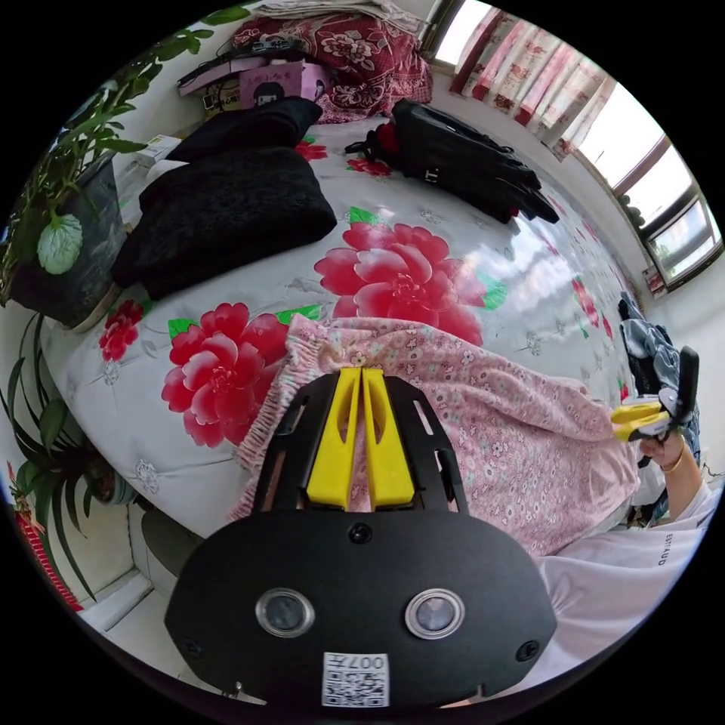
point (238, 251) camera distance - 168mm
point (323, 205) depth (from camera) - 178mm
sensor-to-point (388, 251) distance - 223mm
distance point (514, 269) to point (473, 287) - 133mm
depth to point (239, 455) - 140mm
